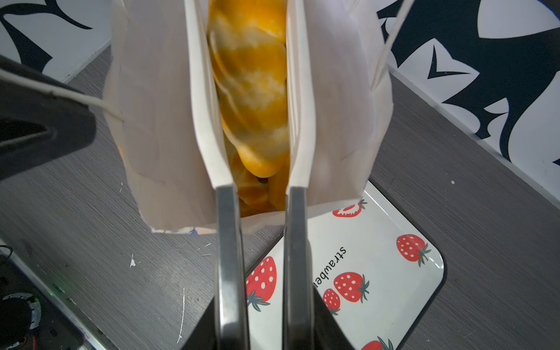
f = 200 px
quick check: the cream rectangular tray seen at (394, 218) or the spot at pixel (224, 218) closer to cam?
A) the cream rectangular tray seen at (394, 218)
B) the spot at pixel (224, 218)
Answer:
B
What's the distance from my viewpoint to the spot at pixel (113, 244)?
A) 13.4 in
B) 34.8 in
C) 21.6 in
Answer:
A
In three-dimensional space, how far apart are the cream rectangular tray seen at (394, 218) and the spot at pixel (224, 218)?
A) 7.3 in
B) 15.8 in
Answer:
B
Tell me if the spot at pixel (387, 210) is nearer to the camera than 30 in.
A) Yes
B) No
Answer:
A
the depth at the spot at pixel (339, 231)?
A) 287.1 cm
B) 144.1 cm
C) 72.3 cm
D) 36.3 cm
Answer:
D
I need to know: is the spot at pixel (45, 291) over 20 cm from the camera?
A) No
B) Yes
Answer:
B
